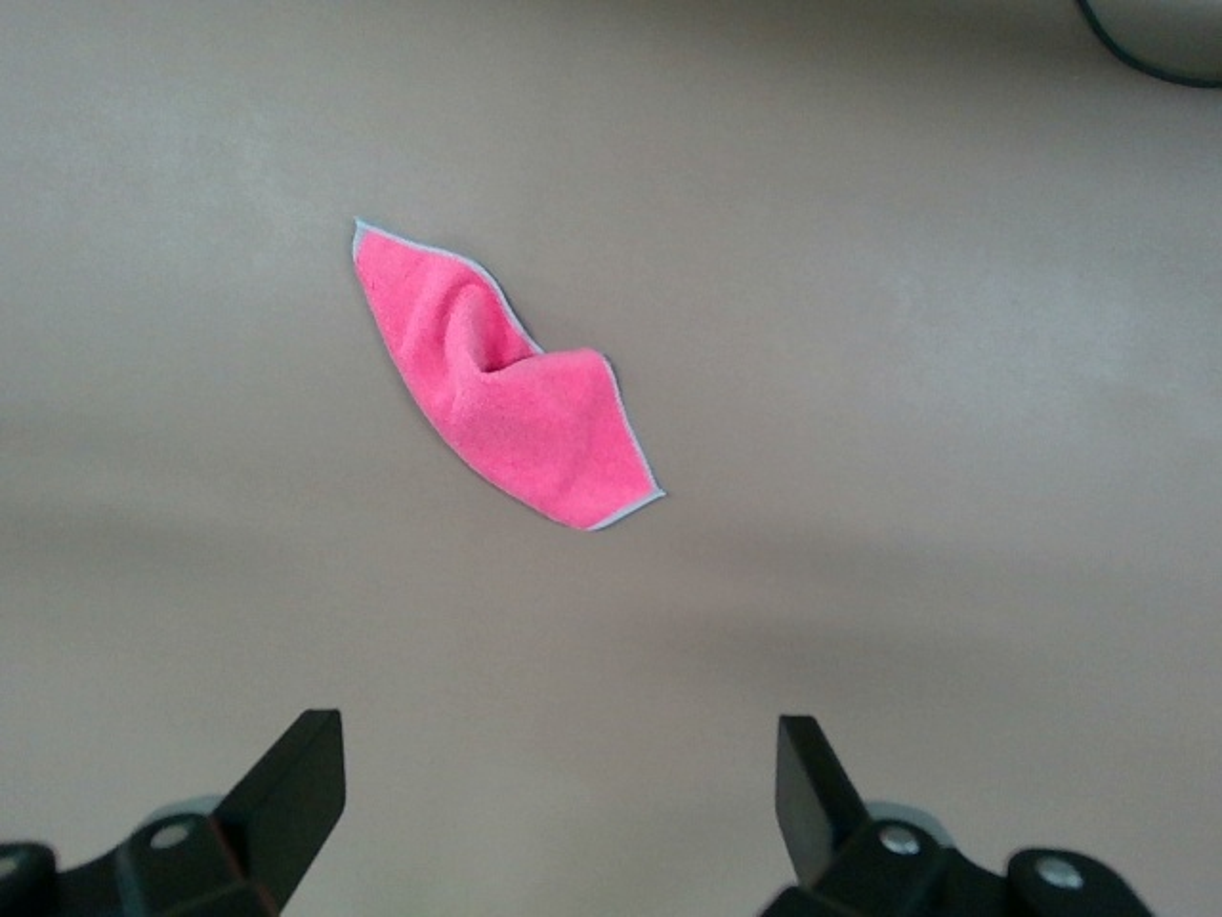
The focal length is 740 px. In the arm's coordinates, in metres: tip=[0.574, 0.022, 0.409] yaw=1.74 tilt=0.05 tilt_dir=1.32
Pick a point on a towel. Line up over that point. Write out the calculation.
Towel: pixel (501, 371)
Where the gripper would land: (570, 468)
Error right in the picture ≈ -0.048 m
Error up in the picture ≈ 0.074 m
Picture right, in the arm's axes = (cos(yaw), sin(yaw)) = (cos(1.74), sin(1.74)) = (-0.168, 0.986)
Picture up, in the arm's axes = (-sin(yaw), cos(yaw)) = (-0.986, -0.168)
Move = error right × picture right + error up × picture up = -0.048 × (-0.168, 0.986) + 0.074 × (-0.986, -0.168) = (-0.065, -0.060) m
Goal = tip + move = (0.574, 0.022) + (-0.065, -0.060) = (0.509, -0.038) m
Length of the move = √((-0.065)² + (-0.060)²) = 0.088 m
Lined up before moving (within 0.02 m)? 0.088 ≥ 0.02, so no
